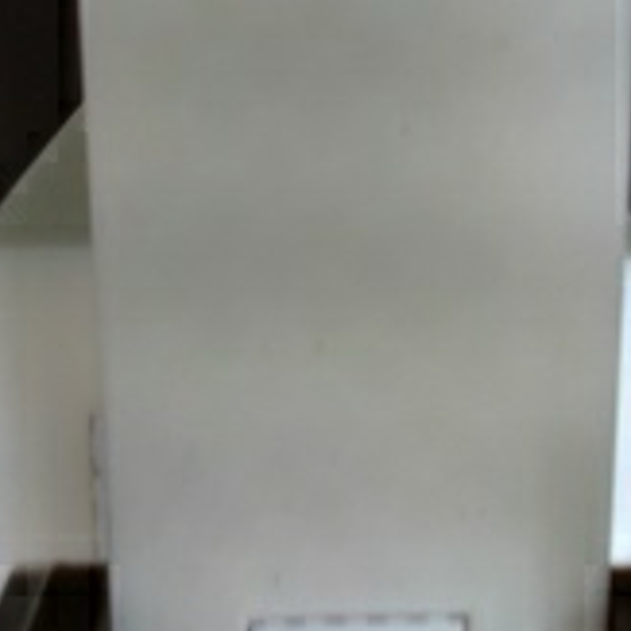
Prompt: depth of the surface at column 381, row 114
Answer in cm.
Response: 6.8 cm

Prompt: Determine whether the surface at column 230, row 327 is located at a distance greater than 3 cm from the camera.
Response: Yes

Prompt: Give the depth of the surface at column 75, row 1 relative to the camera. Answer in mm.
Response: 218 mm

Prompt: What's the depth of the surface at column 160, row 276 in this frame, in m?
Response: 0.070 m

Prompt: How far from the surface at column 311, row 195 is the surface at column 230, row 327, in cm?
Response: 1.3 cm

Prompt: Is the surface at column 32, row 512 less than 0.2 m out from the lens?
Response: Yes

